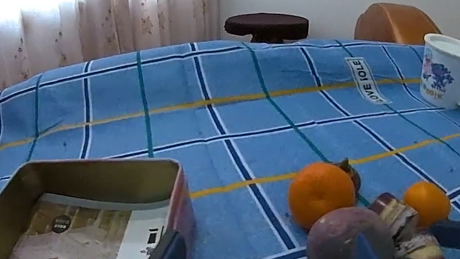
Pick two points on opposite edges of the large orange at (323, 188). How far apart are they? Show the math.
Actual size: about 4.7 cm
Edges: (289, 207), (349, 175)
Size in the image = sqrt((349 - 289)^2 + (207 - 175)^2) = 68 px
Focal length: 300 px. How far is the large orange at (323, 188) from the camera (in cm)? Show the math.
Distance = focal length * actual size / size in the image = 300 * 4.7 / 68 = 20.7 cm
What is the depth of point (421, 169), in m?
0.266
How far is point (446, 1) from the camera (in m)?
1.960
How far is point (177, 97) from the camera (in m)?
0.359
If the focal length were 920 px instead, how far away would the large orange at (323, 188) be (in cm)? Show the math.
Distance = focal length * actual size / size in the image = 920 * 4.7 / 68 = 63.6 cm
